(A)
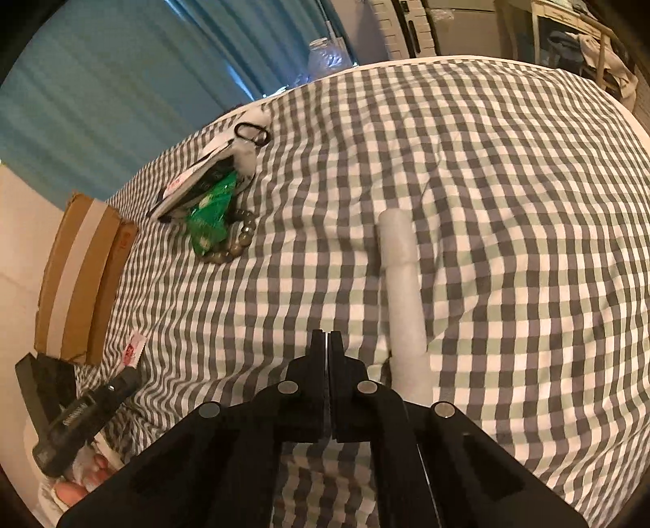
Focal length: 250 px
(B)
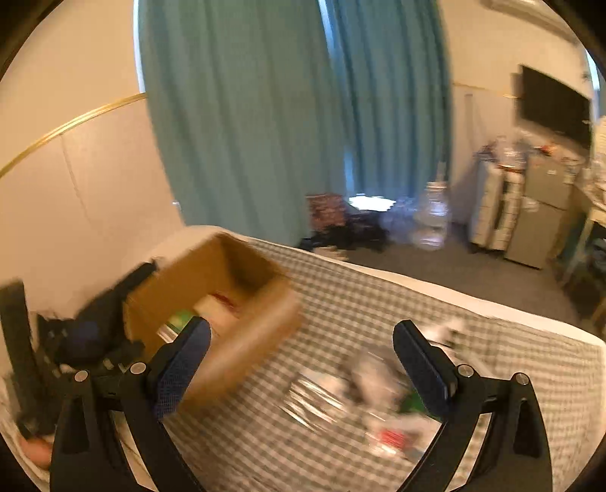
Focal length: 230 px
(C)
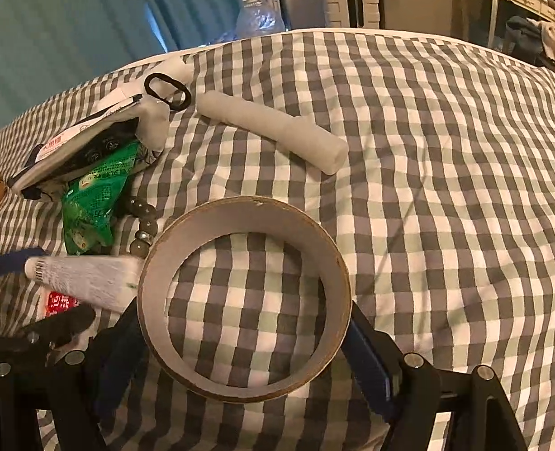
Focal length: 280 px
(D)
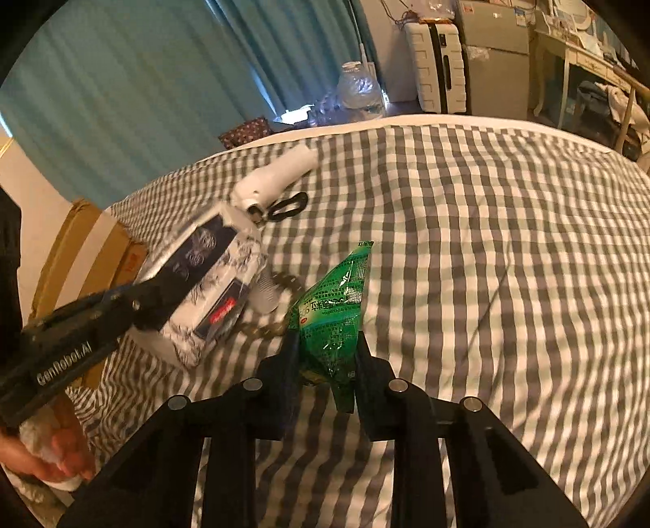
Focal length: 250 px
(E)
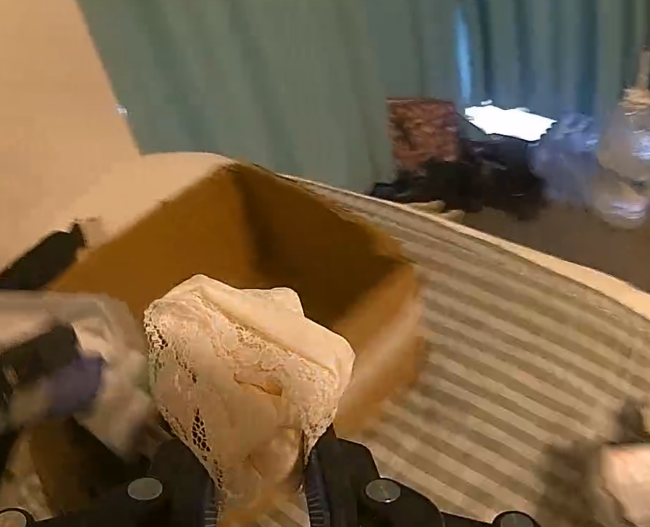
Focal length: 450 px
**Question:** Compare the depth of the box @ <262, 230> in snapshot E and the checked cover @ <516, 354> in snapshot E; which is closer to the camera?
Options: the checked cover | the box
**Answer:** the checked cover

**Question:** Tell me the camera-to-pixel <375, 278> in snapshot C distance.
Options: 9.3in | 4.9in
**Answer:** 4.9in

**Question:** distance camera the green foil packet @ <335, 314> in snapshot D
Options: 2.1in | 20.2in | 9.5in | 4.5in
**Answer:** 4.5in

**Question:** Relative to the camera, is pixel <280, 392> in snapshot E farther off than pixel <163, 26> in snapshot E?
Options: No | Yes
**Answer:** No

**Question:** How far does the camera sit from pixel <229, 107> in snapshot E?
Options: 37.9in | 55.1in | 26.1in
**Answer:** 37.9in

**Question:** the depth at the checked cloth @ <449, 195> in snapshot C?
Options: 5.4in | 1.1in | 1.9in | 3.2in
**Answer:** 5.4in

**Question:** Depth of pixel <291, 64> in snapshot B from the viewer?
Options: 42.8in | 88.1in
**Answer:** 42.8in

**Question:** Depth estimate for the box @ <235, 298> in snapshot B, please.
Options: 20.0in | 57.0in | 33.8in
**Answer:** 20.0in

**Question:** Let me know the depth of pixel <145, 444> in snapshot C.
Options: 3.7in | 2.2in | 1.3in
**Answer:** 3.7in

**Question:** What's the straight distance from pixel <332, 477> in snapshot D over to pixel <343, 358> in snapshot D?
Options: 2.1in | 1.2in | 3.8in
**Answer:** 3.8in

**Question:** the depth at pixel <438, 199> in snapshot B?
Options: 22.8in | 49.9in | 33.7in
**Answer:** 49.9in

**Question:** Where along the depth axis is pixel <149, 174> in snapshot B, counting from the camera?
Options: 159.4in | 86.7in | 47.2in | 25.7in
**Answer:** 25.7in

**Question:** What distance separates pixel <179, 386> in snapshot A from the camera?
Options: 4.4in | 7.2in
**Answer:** 7.2in

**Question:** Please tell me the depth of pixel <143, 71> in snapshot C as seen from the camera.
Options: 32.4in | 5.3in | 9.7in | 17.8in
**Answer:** 9.7in

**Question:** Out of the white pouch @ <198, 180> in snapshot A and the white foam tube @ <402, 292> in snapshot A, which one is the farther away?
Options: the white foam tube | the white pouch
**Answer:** the white pouch

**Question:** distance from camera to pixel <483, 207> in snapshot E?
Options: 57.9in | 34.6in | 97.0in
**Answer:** 57.9in

